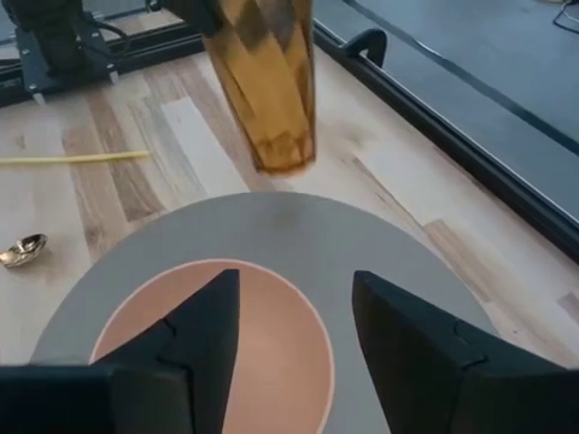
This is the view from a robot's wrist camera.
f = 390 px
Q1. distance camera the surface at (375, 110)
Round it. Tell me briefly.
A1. About 0.54 m from the camera.

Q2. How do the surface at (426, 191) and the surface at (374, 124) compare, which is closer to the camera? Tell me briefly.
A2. The surface at (426, 191) is the nearer one.

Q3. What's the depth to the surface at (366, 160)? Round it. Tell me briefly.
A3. Its depth is about 0.47 m.

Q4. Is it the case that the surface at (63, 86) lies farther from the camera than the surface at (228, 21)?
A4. Yes.

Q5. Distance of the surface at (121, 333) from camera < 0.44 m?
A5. Yes.

